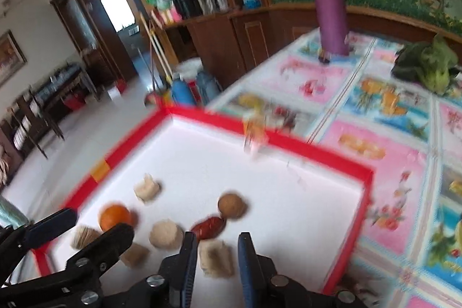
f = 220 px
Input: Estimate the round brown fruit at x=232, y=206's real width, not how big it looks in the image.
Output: 2.3 cm.
